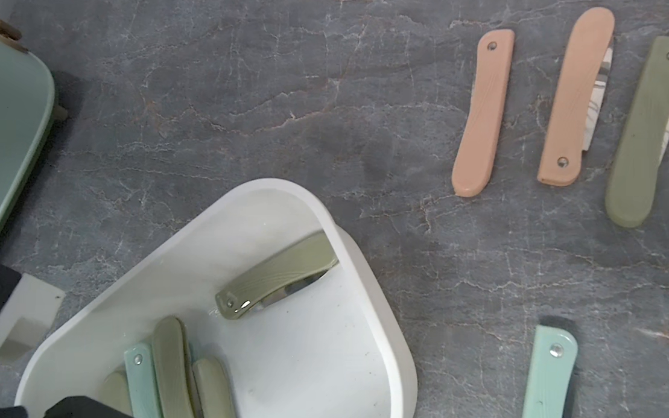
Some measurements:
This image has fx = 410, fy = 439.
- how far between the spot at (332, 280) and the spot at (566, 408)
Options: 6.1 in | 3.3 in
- 6.1 in
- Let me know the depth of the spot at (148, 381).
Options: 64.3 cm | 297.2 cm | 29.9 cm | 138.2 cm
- 29.9 cm
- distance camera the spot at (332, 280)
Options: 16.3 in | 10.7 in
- 10.7 in
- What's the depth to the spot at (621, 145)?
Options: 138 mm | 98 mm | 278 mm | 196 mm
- 196 mm
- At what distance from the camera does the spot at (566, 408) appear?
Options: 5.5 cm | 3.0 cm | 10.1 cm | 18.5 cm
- 18.5 cm
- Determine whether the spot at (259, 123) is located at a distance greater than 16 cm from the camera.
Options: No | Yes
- Yes
